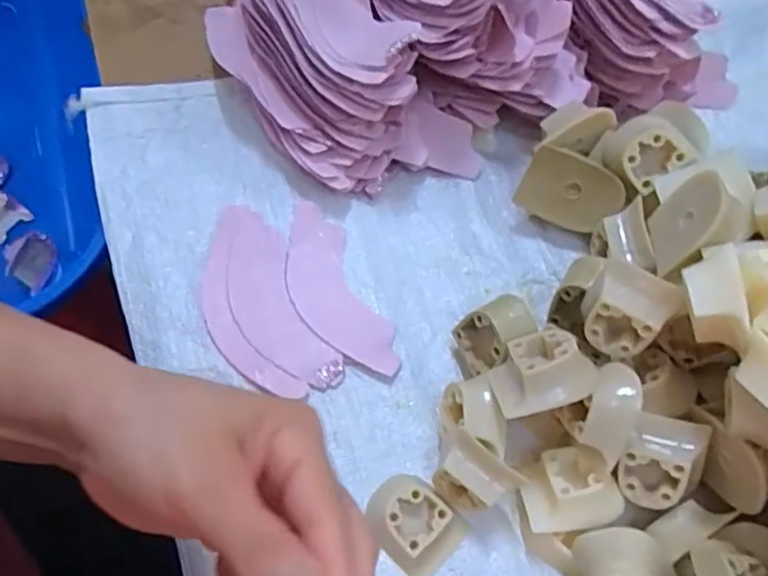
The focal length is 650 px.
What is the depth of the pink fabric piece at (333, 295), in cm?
38.5
